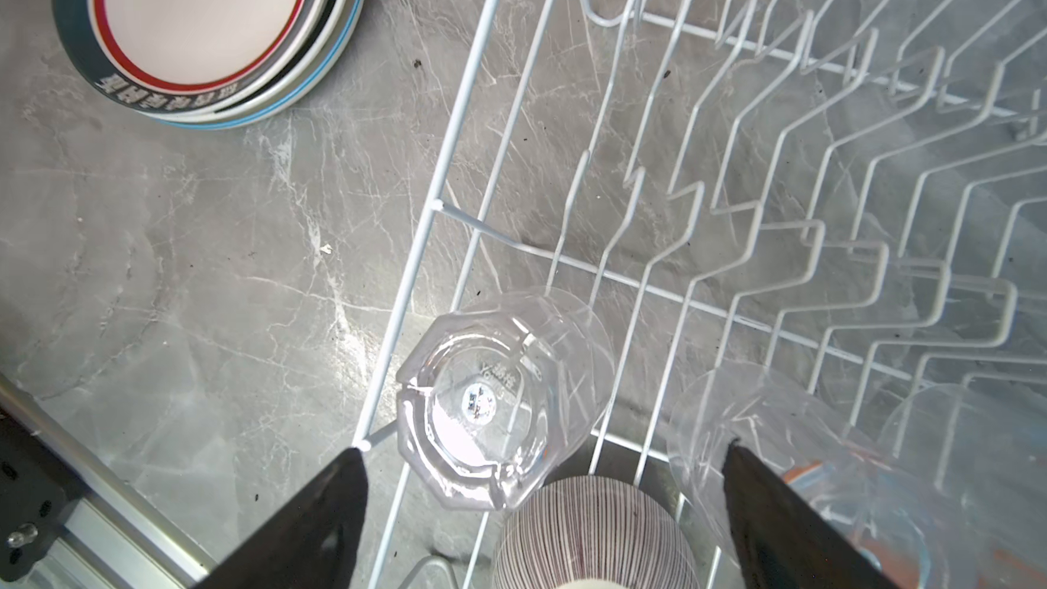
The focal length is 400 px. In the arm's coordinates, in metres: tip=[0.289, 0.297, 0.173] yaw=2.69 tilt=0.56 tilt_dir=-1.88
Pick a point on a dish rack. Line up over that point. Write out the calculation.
Dish rack: pixel (966, 107)
Spot straight below the gripper: (550, 407)
Offset right in the picture ≈ 0.251 m
Offset up in the picture ≈ 0.138 m
Picture right, in the arm's axes = (cos(yaw), sin(yaw)) = (cos(2.69), sin(2.69)) = (-0.900, 0.436)
Picture up, in the arm's axes = (-sin(yaw), cos(yaw)) = (-0.436, -0.900)
Move = offset right · picture right + offset up · picture up = 0.251 · (-0.900, 0.436) + 0.138 · (-0.436, -0.900) = (-0.286, -0.015) m
Goal = tip + move = (0.289, 0.297) + (-0.286, -0.015) = (0.003, 0.282) m
Length of the move = √((-0.286)² + (-0.015)²) = 0.286 m
Lined up already (within 0.02 m)? 0.286 ≥ 0.02, so no
